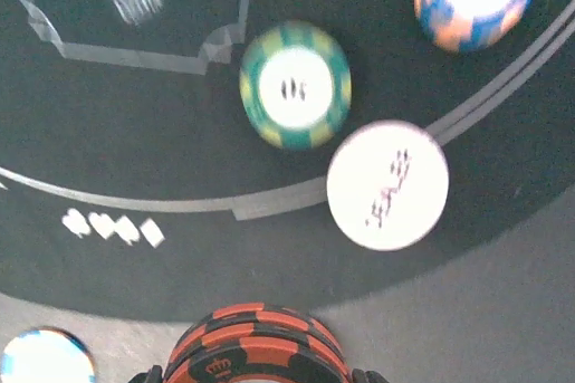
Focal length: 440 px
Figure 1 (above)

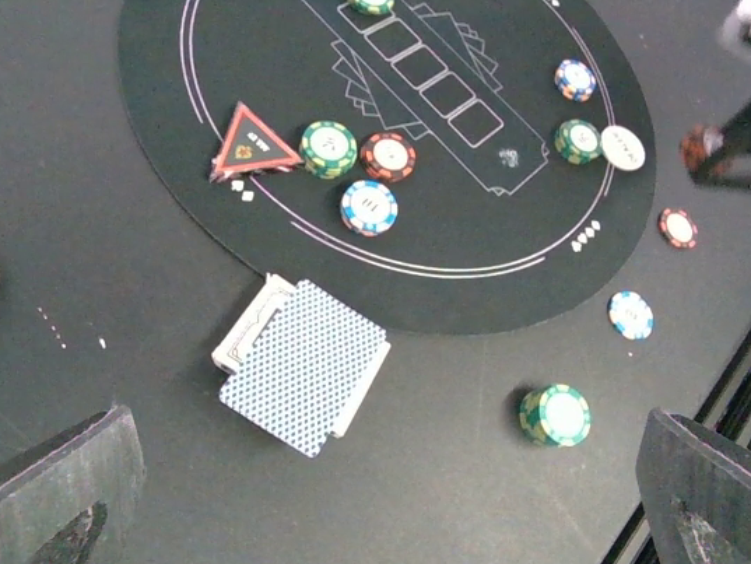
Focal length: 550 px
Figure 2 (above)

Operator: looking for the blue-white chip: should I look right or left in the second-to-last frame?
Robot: left
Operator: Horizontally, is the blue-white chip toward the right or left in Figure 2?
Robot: right
